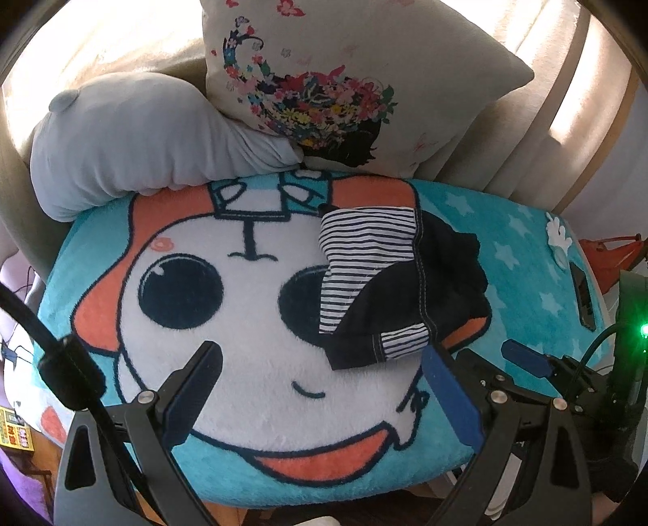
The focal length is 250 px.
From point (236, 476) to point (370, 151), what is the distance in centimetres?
36.9

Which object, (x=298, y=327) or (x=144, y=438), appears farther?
(x=298, y=327)

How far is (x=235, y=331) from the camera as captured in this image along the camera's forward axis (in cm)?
21.7

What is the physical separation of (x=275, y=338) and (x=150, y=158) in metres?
0.249

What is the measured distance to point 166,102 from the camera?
0.617ft

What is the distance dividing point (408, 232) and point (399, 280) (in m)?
0.047

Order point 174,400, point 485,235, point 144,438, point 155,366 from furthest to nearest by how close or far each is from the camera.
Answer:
point 485,235 → point 155,366 → point 174,400 → point 144,438

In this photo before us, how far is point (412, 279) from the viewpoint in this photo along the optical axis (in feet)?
0.710

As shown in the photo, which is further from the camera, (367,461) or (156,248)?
(156,248)

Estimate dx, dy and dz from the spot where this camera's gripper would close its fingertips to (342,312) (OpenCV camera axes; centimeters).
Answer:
(1.8, 0.2, 7.9)

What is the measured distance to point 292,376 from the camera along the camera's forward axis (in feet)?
0.665

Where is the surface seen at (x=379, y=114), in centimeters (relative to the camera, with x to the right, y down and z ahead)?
(6.1, -16.5, 22.3)

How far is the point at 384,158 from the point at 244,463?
14.56 inches

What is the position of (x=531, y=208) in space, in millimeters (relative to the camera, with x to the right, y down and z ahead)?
(501, -145, 423)

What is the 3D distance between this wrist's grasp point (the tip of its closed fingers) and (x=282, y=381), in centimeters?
9.8

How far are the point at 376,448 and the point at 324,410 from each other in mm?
59

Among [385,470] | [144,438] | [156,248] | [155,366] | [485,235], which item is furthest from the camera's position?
[485,235]

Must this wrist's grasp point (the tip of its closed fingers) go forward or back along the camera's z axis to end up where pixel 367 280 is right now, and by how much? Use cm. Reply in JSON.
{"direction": "forward", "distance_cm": 8.1}

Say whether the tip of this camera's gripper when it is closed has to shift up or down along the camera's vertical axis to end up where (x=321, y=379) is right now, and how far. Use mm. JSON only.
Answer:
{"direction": "down", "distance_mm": 62}

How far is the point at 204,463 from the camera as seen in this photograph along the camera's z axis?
143 mm

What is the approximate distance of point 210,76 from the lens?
0.666ft

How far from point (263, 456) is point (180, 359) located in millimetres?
114

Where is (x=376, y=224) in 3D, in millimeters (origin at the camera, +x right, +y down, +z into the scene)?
(50, -41, 224)

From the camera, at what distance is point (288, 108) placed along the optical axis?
223mm

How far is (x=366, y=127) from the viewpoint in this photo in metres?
0.241

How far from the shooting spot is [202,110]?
0.222 metres
